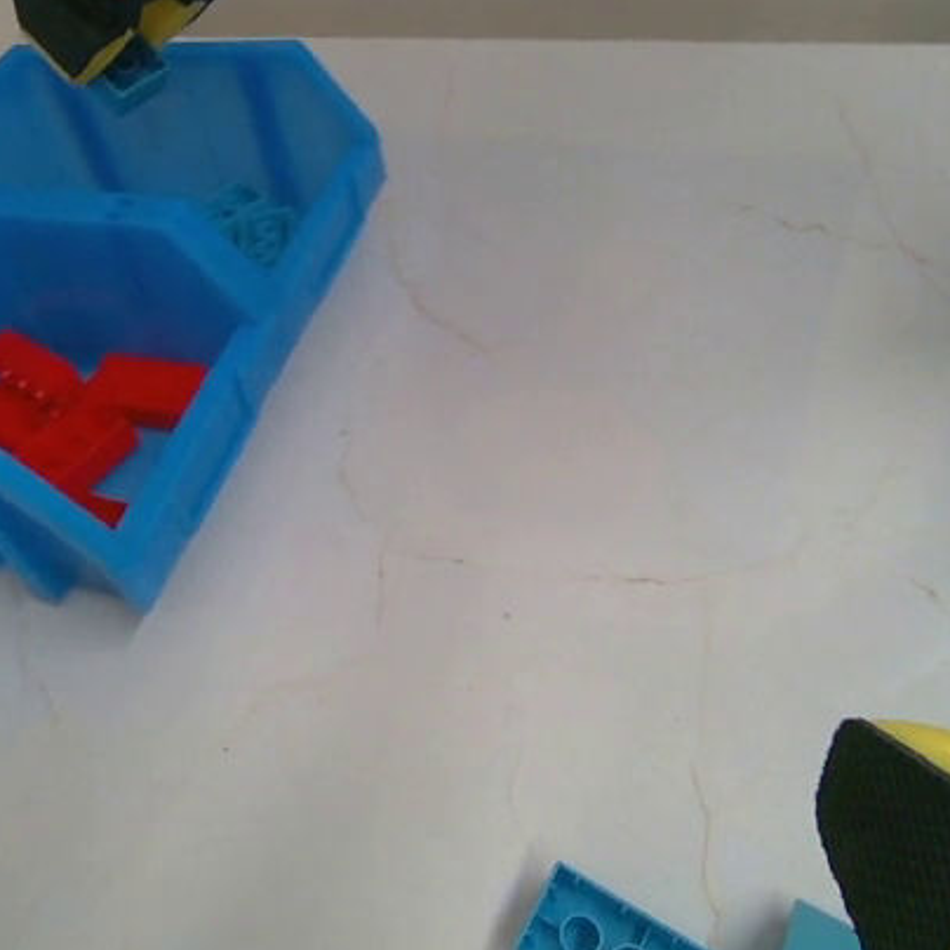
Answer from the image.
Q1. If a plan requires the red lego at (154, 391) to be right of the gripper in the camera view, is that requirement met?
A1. no

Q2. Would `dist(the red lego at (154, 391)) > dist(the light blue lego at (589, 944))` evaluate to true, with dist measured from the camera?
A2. yes

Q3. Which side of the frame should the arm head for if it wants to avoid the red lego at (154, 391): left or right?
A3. right

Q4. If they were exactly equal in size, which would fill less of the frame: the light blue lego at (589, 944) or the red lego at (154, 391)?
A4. the red lego

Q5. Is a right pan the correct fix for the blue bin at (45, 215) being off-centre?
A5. no

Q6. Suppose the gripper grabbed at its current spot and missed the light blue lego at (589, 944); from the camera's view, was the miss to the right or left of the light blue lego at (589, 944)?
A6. left

